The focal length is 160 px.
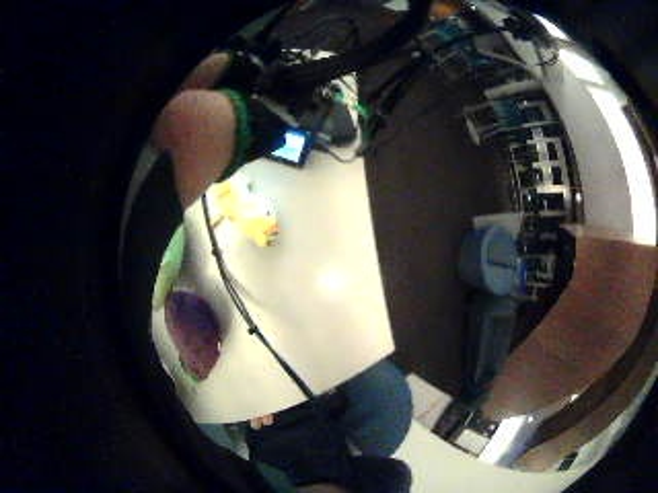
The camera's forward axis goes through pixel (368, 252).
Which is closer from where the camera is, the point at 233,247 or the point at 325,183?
the point at 233,247

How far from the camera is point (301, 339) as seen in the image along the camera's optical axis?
9.57 inches

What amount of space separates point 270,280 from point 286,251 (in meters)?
0.05

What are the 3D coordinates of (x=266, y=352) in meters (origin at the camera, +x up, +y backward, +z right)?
(-0.178, -0.209, -0.180)

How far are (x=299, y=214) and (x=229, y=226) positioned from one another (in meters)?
0.12

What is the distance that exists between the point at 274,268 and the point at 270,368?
19.8 cm

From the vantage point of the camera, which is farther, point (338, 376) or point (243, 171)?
point (338, 376)

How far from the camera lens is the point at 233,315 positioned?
0.18 metres

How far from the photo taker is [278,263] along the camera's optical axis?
0.732ft

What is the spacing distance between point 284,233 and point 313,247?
0.05m

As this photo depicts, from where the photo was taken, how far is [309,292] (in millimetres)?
250

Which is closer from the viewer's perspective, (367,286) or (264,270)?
(264,270)

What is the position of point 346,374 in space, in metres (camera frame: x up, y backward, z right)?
(-0.275, -0.285, -0.048)

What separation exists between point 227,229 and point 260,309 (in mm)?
135

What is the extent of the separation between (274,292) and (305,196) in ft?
0.55

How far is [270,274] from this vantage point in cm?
21.7

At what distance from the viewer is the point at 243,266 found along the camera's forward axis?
0.19 meters

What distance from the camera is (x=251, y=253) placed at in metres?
0.20

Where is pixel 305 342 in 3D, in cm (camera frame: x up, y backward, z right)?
(-16.5, -24.6, -11.5)

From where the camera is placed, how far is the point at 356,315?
0.30 m

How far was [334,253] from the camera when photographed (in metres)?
0.27
